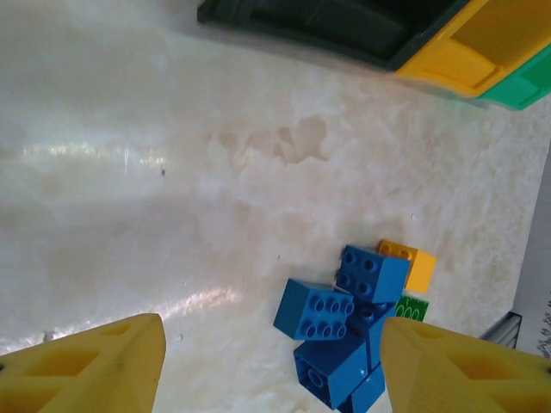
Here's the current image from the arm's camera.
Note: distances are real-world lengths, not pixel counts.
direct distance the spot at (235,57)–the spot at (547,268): 29.7 inches.
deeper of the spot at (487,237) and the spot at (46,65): The spot at (487,237).
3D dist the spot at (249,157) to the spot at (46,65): 3.6 inches.
